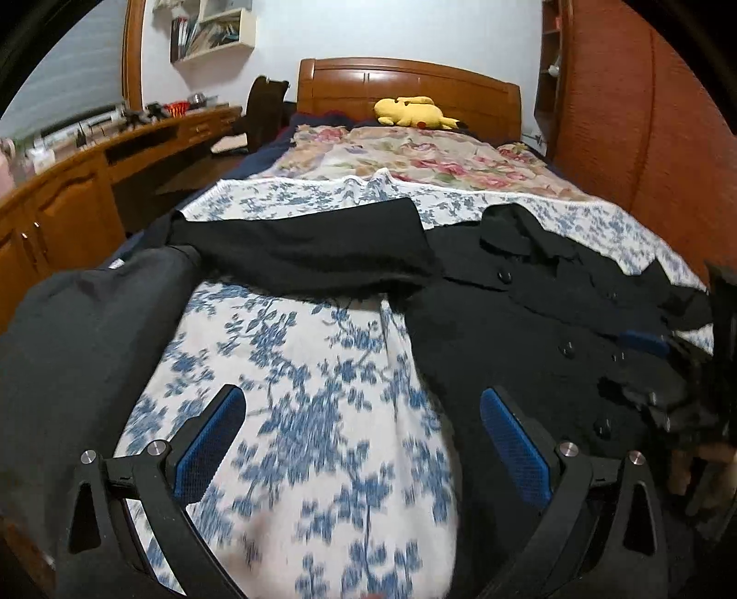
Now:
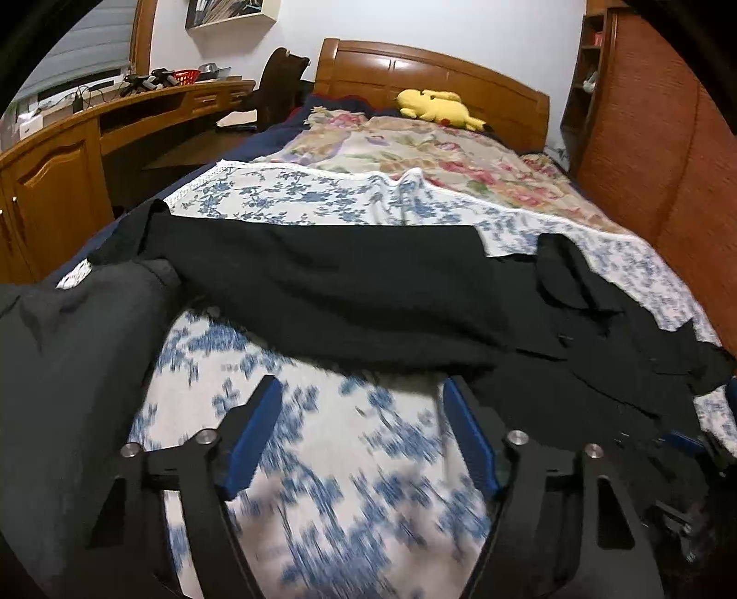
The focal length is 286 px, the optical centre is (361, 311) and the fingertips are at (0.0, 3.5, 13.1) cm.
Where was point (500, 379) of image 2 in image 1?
[432, 299]
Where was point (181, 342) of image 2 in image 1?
[202, 296]
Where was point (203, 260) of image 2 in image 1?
[216, 244]
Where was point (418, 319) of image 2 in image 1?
[366, 262]
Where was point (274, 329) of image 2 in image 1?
[268, 281]
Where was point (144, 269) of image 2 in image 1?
[175, 249]
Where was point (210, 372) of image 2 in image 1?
[223, 310]
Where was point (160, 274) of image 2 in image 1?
[187, 253]
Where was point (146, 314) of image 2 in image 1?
[178, 279]
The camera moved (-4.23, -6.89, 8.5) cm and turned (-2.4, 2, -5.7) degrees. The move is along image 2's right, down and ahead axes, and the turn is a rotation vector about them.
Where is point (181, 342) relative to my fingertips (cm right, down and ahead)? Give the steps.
In image 1: (202, 296)
Lens distortion: too large to triangulate
Depth ≈ 18.7 cm
Right of the camera ≈ -13.8 cm
Down from the camera ≈ 2.3 cm
Offset = (right, down, depth) − fingertips = (-13.8, 2.3, 18.7) − (0.0, 3.5, 13.1) = (-13.8, -1.2, 5.6) cm
Between the fingers? no
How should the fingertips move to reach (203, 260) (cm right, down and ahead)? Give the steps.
In image 1: (216, 244)
Lens distortion: too large to triangulate
Depth ≈ 22.0 cm
Right of the camera ≈ -13.8 cm
Down from the camera ≈ -4.5 cm
Offset = (right, down, depth) − fingertips = (-13.8, -4.5, 22.0) − (0.0, 3.5, 13.1) = (-13.8, -8.0, 8.9) cm
Between the fingers? no
